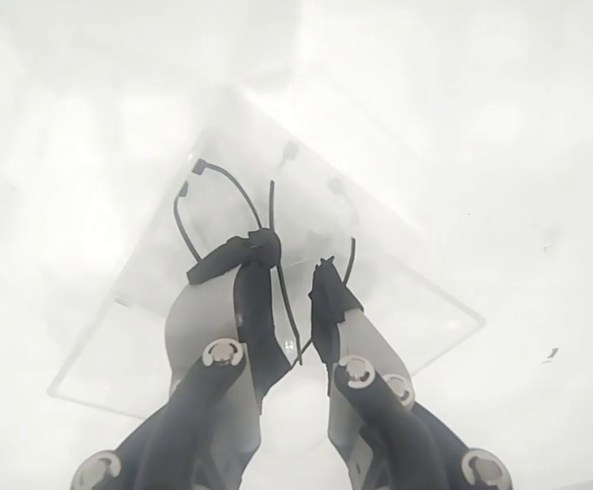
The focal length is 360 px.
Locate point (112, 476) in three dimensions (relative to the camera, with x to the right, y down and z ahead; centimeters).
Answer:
(-3.5, 4.4, 6.4)

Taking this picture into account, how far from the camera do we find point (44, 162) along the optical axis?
0.114 meters

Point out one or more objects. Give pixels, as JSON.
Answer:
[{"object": "clear plate", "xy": [383, 294]}]

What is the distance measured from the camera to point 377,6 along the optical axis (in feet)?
0.336

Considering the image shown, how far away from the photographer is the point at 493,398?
0.207m

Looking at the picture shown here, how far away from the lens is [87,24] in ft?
0.323

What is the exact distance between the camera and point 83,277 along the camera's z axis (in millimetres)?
137

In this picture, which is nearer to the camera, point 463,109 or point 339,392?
point 339,392

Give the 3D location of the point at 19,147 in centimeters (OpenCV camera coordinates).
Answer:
(-8.3, -2.8, 11.2)

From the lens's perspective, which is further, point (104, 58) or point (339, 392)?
point (104, 58)

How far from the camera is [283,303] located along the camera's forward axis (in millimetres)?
151

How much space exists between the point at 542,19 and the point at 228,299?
11.9 cm

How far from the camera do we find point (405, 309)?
16.1 cm

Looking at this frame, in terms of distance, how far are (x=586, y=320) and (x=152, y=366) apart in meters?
0.215

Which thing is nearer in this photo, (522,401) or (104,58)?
(104,58)

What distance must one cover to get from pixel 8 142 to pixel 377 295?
0.139m

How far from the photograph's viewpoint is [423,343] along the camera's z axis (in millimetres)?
176

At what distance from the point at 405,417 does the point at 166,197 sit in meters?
0.098
